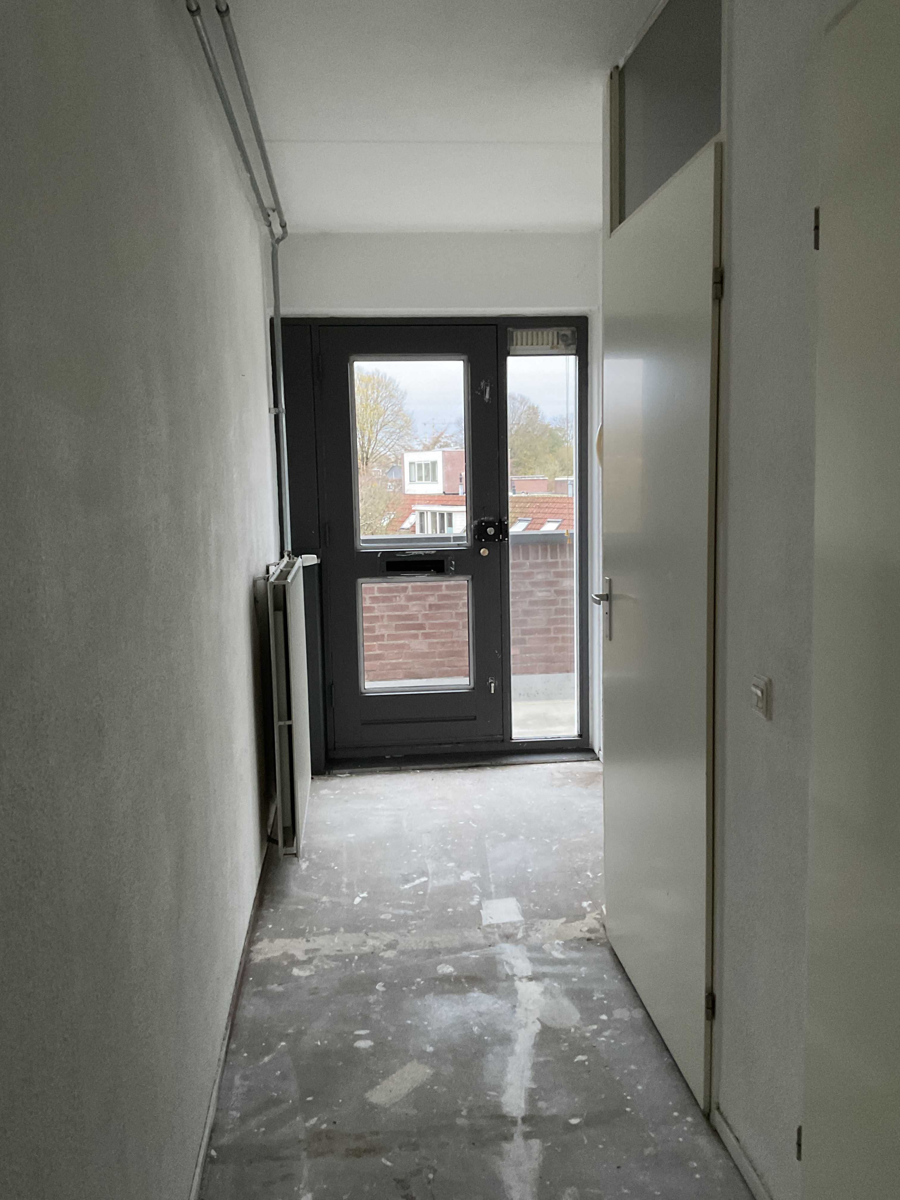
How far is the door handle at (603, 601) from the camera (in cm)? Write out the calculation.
Edge pixels: (607, 577), (607, 640)
Physical size: about 17.4 cm
Size in pixels = 640 - 577 = 63 px
Focal length: about 1000 px
Distance = focal length * physical size / size in pixels = 1000 * 17.4 / 63 = 276.2 cm
